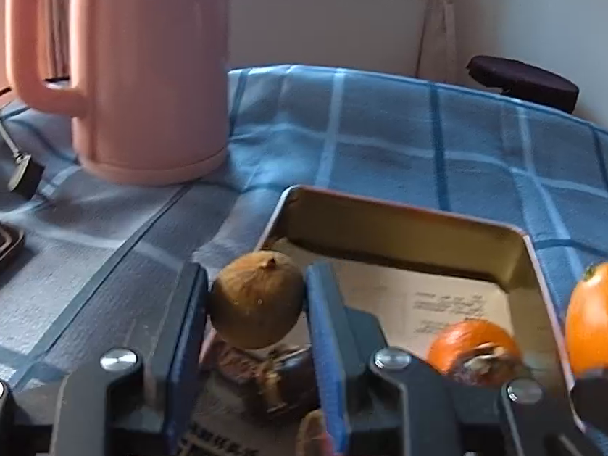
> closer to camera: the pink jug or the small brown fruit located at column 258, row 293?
the small brown fruit
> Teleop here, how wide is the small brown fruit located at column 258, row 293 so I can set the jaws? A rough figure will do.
about 3 cm
